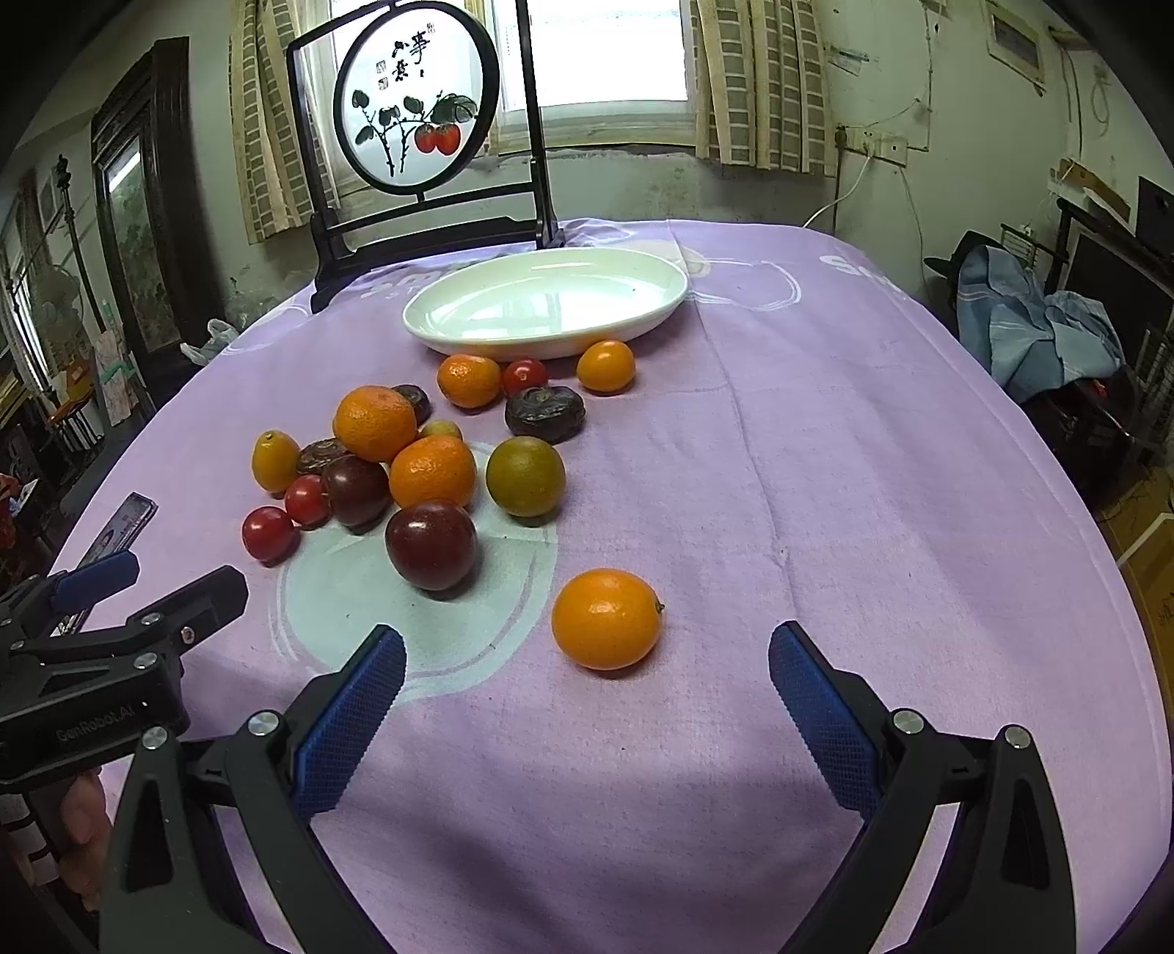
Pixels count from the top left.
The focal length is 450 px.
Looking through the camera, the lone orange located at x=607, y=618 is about 15 cm away.
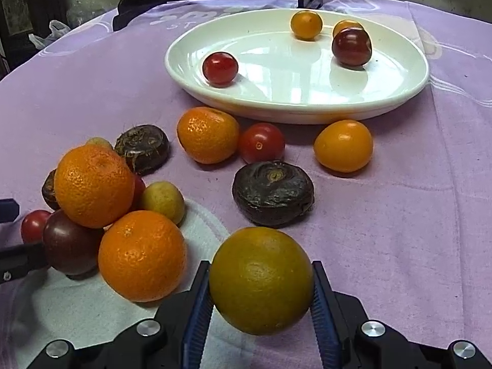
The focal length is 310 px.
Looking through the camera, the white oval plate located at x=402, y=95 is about 20 cm away.
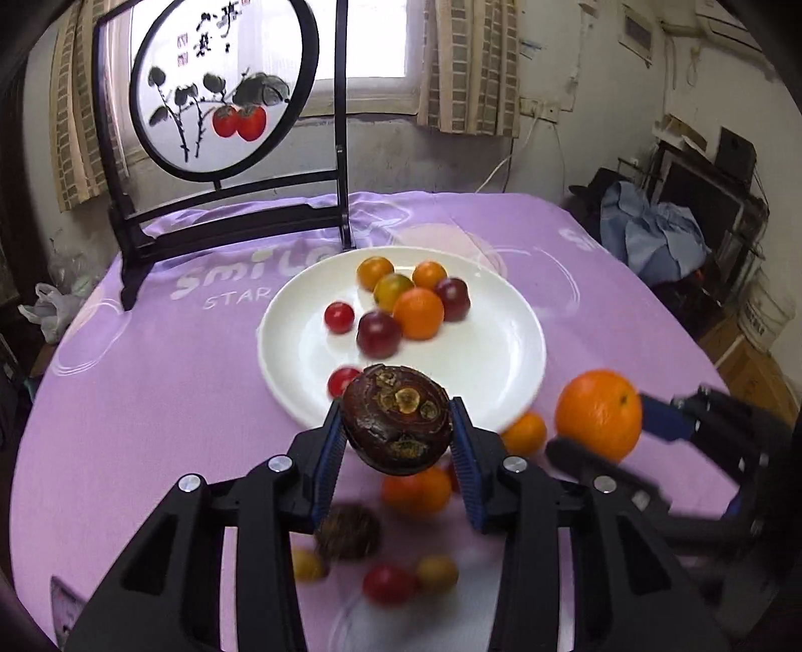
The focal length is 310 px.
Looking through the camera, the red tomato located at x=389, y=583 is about 13 cm away.
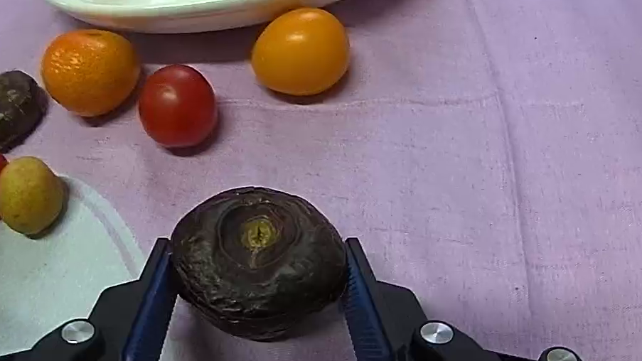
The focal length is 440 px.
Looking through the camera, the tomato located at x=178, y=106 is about 16 cm away.
